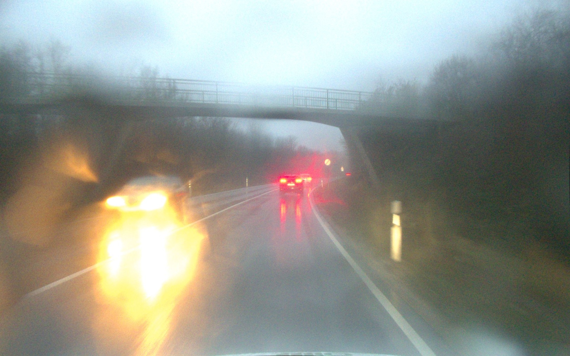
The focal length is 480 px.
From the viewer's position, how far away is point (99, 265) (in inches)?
318

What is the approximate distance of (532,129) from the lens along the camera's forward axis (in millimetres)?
11334

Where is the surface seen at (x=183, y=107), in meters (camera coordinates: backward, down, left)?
(-27.41, -3.70, 6.09)

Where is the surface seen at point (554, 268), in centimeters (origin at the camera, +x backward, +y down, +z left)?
(-726, 134, -400)

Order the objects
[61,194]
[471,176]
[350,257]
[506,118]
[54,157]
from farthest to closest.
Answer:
1. [54,157]
2. [61,194]
3. [471,176]
4. [506,118]
5. [350,257]

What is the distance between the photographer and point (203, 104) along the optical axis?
27855 mm

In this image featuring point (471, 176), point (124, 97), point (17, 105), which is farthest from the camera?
point (124, 97)

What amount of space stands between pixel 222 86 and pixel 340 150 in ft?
69.3

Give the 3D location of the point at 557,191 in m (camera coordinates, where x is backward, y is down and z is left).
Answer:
(-11.23, 0.36, -6.26)

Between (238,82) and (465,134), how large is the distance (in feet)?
48.2

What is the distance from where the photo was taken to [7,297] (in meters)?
5.67

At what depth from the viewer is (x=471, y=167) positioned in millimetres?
17725

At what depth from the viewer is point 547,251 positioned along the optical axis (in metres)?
10.8

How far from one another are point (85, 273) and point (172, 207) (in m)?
8.84

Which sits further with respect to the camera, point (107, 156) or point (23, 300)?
point (107, 156)

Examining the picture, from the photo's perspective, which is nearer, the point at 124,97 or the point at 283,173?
the point at 124,97

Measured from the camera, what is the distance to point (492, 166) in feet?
54.0

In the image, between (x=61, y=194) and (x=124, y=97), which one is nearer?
(x=61, y=194)

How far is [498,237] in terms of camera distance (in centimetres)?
1264

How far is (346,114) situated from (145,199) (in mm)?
18871

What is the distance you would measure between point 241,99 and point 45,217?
17996 mm

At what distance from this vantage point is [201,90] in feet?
102

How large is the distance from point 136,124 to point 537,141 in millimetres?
21152
